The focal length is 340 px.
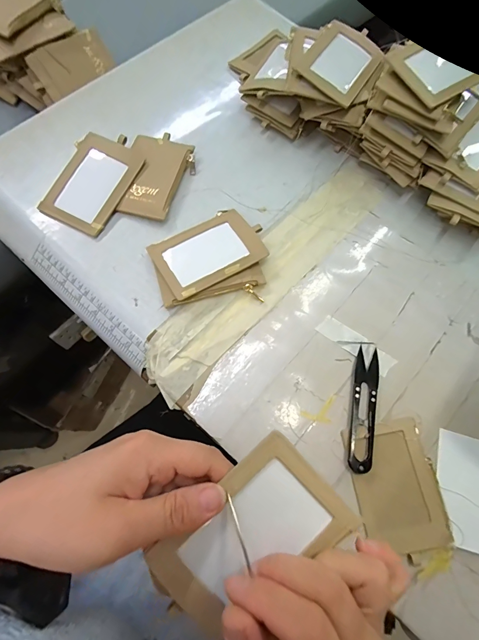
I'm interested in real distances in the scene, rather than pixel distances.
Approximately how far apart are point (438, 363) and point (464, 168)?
0.215 m

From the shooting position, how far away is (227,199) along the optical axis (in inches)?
16.00

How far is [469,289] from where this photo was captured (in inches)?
15.28

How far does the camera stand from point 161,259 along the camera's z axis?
0.358m

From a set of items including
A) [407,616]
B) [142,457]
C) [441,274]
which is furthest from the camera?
[441,274]

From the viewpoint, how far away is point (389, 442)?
0.325 meters

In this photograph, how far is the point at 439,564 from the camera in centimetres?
30.4

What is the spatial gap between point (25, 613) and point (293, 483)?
0.558 feet

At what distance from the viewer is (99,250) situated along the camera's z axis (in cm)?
37.0

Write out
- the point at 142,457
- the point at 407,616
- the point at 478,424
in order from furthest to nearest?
the point at 478,424 > the point at 407,616 > the point at 142,457

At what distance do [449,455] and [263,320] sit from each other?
224mm

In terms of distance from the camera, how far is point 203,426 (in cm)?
32.5

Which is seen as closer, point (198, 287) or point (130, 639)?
point (130, 639)

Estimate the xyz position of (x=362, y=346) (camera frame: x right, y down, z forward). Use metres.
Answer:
(0.130, 0.028, 0.356)

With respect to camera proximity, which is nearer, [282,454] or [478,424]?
[282,454]

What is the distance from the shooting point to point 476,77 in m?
0.342

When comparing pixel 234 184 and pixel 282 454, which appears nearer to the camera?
pixel 282 454

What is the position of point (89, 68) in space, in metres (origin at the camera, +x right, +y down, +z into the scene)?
(-0.204, -0.341, 0.461)

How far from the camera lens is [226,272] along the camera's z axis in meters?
0.350

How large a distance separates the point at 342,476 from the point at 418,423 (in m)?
0.094

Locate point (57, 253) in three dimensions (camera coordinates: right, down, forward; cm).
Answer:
(-19.8, -7.2, 36.8)

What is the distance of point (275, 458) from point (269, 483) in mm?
16

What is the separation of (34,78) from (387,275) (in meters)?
0.501
